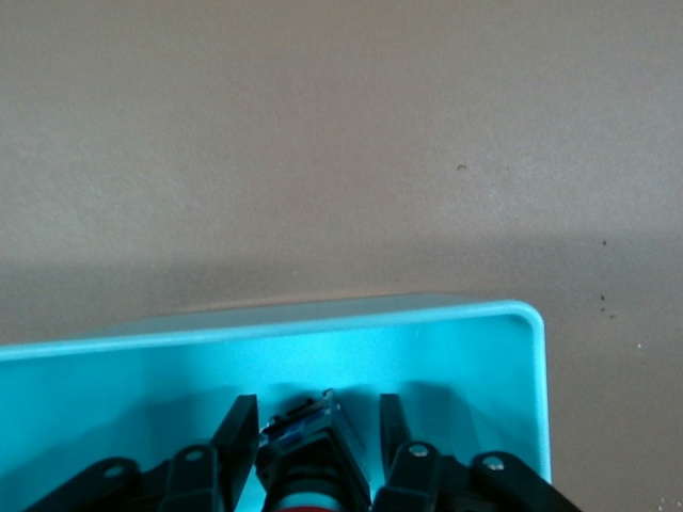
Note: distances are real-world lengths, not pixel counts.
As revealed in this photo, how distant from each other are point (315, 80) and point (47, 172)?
4.44 inches

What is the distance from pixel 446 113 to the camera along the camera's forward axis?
16.7 cm

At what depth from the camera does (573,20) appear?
0.545 feet

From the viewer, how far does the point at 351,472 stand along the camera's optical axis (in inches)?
5.23

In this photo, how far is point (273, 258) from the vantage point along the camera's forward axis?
16.8cm

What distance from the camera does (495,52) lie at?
0.17 meters

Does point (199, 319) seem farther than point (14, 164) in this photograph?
No

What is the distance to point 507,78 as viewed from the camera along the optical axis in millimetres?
167

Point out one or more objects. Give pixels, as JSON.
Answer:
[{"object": "red button", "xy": [306, 509]}]

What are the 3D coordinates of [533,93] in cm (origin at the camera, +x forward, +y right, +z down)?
(16.7, 7.7, -6.8)

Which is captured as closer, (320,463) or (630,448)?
(320,463)

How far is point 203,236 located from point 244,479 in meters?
0.09

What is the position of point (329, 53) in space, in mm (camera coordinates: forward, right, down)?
(164, -6, -82)

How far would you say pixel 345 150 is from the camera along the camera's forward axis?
167 mm

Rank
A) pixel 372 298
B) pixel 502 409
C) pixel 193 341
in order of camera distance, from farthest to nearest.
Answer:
pixel 372 298 > pixel 502 409 > pixel 193 341

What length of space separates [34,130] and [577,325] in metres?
0.23

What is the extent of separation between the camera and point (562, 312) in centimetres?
17.3

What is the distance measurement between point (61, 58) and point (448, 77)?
153mm
